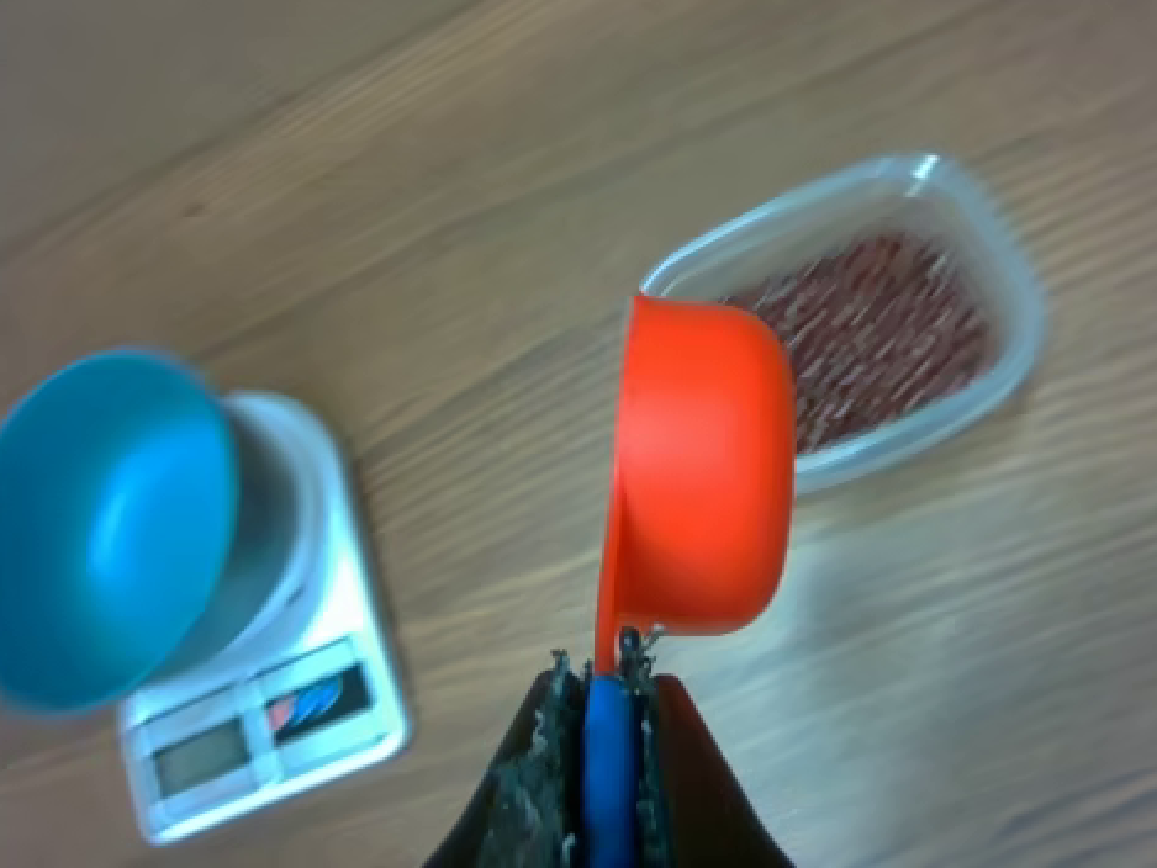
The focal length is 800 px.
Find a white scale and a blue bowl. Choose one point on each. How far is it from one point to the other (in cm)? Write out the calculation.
White scale: pixel (257, 723), depth ≈ 40.9 cm
Blue bowl: pixel (99, 511), depth ≈ 43.4 cm
Gap across the image ≈ 14.4 cm
Depth gap = 43.4 − 40.9 = 2.5 cm
Straight-line distance = √(gap across the image² + depth gap²) = √(14.4² + 2.5²) = 14.6 cm
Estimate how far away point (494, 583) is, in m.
0.414
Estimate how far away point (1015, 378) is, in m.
0.303
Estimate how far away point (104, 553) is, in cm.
43.2
